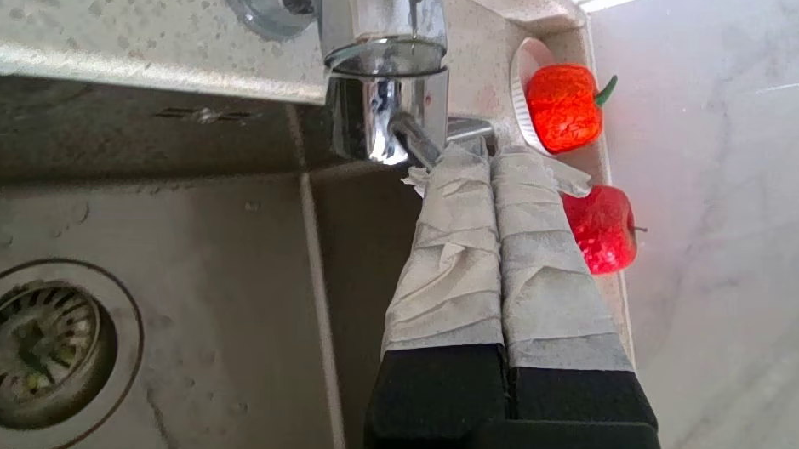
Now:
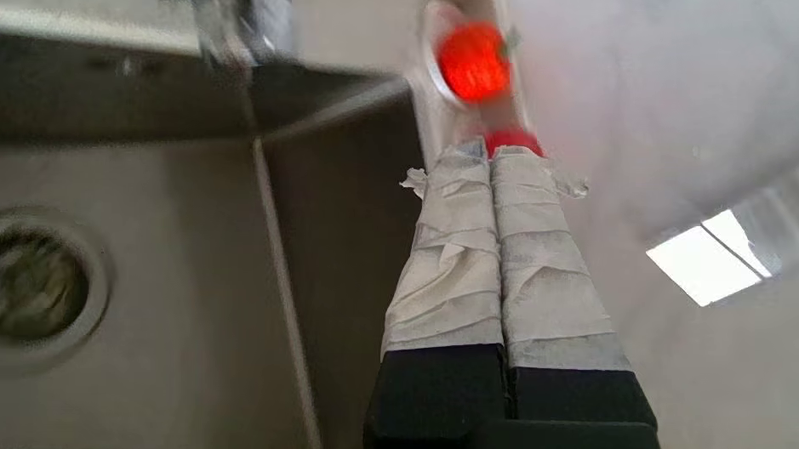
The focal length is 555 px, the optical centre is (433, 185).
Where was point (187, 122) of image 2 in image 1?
[242, 158]
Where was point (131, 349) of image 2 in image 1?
[160, 419]
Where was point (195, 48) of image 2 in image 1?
[294, 94]
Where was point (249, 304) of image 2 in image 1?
[289, 361]
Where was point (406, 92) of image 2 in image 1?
[488, 137]
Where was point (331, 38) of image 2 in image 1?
hidden
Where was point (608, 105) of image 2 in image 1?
[709, 167]
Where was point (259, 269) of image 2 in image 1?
[301, 319]
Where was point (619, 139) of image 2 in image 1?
[719, 206]
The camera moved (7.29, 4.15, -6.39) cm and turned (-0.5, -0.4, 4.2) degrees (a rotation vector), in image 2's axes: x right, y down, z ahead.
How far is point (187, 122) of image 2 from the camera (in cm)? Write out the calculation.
Match in image 1: (242, 158)
Lens distortion: small
Corrected for the turn = (242, 158) rotated by (0.5, 0.4, -4.2) degrees = (245, 167)
Shift in x = 245 - 187 = 58 px
Pixels from centre = 245 - 433 = -188 px
Depth = (focal length · move right - pixels from centre · move ahead) / shift = (555 · 7.29 - (-188) · (-6.39)) / 58 = (4045.95 - 1201.32) / 58 = 2844.63 / 58 = 49.0 cm
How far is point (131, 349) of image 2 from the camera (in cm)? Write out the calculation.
Match in image 1: (160, 419)
Lens distortion: small
Corrected for the turn = (160, 419) rotated by (0.5, 0.4, -4.2) degrees = (183, 432)
Shift in y = 432 - 349 = 83 px
Pixels from centre = 432 - 185 = 247 px
Depth = (focal length · move down - pixels from centre · move ahead) / shift = (555 · 4.15 - 247 · (-6.39)) / 83 = (2303.25 - (-1578.33)) / 83 = 3881.58 / 83 = 46.8 cm
